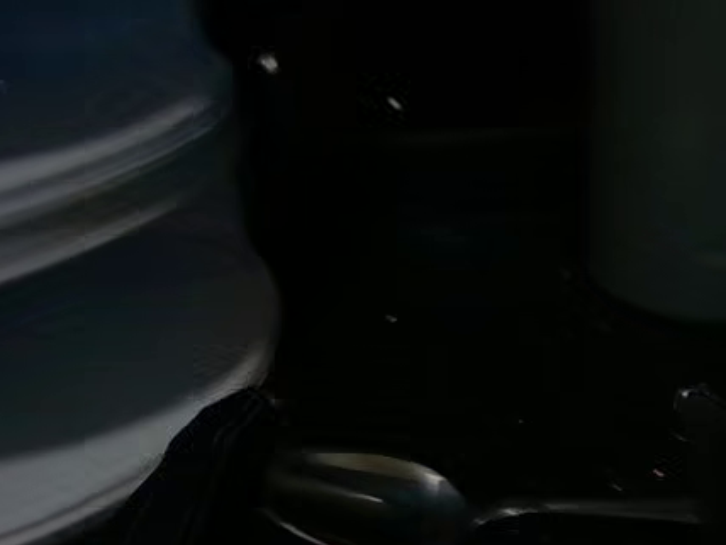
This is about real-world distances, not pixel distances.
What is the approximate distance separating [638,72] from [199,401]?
7.60 inches

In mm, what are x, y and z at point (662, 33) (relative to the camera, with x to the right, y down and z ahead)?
(101, -81, 230)

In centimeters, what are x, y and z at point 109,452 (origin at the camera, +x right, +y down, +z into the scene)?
(-8.2, 5.9, 22.5)

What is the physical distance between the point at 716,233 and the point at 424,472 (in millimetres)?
159

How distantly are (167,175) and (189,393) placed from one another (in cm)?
8.1

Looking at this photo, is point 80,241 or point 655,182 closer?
point 80,241

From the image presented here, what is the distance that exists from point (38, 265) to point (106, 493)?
0.257ft

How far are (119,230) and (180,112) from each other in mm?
43

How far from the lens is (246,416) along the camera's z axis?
9.0 cm

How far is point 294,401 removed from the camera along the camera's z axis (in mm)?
257

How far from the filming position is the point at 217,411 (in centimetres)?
9.3

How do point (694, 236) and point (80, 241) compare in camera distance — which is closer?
point (80, 241)

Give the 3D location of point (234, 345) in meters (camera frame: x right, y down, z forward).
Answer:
(-0.049, 0.028, 0.265)

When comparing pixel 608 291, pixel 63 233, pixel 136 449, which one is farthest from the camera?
pixel 608 291

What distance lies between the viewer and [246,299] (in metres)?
0.288

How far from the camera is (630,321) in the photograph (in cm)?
27.9

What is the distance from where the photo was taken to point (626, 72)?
0.801 ft

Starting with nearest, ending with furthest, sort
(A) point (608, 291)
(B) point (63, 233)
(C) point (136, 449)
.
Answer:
(B) point (63, 233)
(C) point (136, 449)
(A) point (608, 291)

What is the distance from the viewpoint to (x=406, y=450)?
0.226 meters

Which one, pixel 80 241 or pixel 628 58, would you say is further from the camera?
pixel 628 58

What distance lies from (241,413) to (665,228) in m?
0.223

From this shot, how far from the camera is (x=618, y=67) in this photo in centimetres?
24.6

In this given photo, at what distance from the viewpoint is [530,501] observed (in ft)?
0.611
